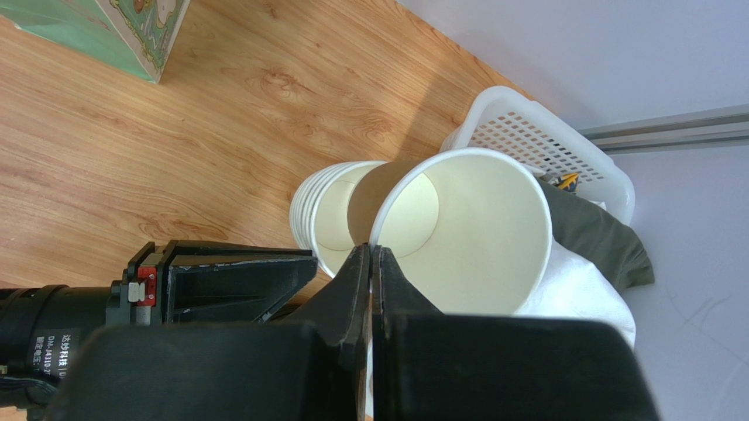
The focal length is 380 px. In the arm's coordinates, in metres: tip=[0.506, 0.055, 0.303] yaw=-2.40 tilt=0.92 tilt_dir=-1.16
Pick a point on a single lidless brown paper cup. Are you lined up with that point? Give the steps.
Single lidless brown paper cup: pixel (466, 232)
Going straight down, the gripper lands at: (293, 226)
Gap right in the picture ≈ 0.070 m
Gap up in the picture ≈ 0.002 m
Picture right, in the arm's axes = (cos(yaw), sin(yaw)) = (cos(-2.40), sin(-2.40)) = (-0.737, -0.675)
Picture up, in the arm's axes = (-sin(yaw), cos(yaw)) = (0.675, -0.737)
Move = gap right × picture right + gap up × picture up = 0.070 × (-0.737, -0.675) + 0.002 × (0.675, -0.737) = (-0.050, -0.049) m
Target = tip + move = (0.506, 0.055) + (-0.050, -0.049) = (0.456, 0.006) m
Distance to move = √((-0.050)² + (-0.049)²) = 0.070 m
Lined up (within 0.02 m)? 0.070 ≥ 0.02, so no
